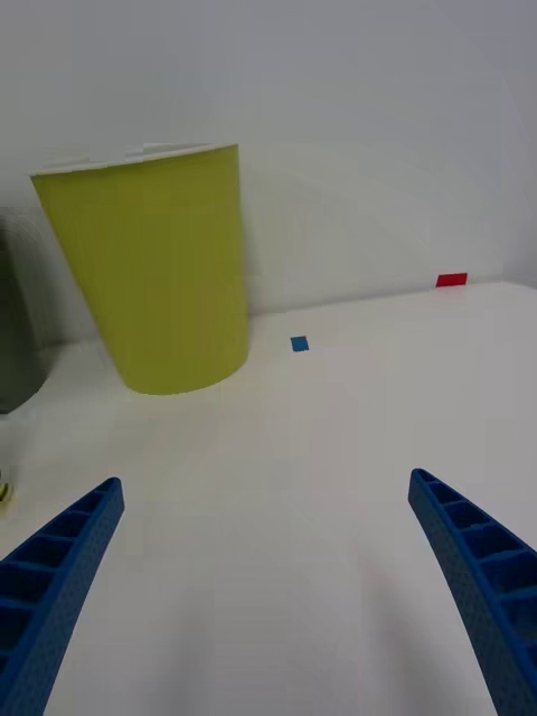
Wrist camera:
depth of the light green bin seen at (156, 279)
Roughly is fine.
40 centimetres from the camera.
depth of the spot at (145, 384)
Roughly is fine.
47 centimetres from the camera.
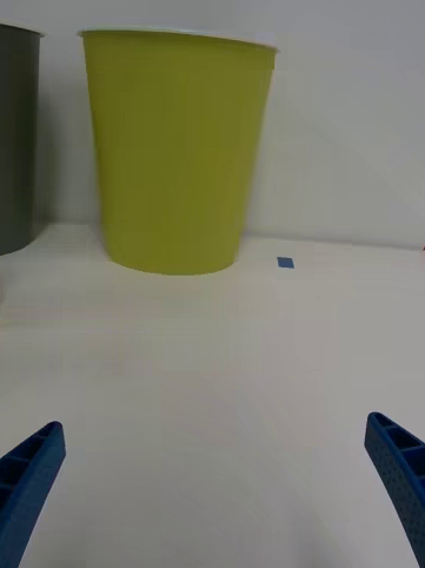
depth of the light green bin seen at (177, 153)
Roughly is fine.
45 centimetres from the camera.
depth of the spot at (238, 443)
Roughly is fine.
27 centimetres from the camera.
